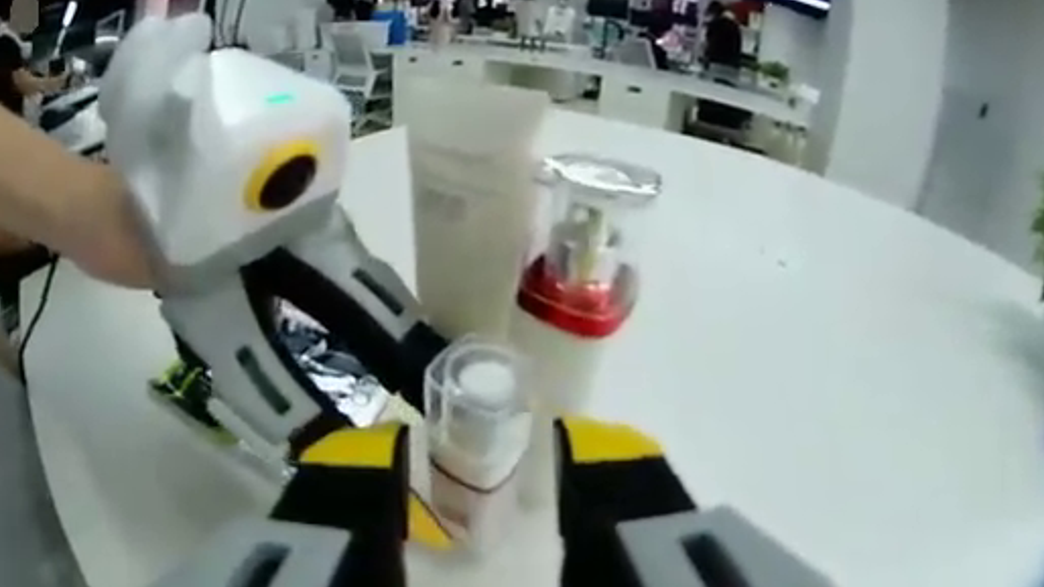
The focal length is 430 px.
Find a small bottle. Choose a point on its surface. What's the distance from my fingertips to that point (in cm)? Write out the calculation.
Where the fingertips would meet: at (518, 405), depth ≈ 12.8 cm
Small bottle: at (575, 299), depth ≈ 13.2 cm
Forward = object depth - fingertip depth = 13.2 - 12.8 = 0.4 cm
Right of the fingertips ≈ 1.8 cm
Down from the fingertips ≈ -3.4 cm
Distance = sqrt(forward^2 + right^2 + down^2) = sqrt(0.4^2 + 1.8^2 + (-3.4)^2) = 3.9 cm
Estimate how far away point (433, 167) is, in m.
0.159
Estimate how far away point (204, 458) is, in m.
0.181
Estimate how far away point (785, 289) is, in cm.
35.9
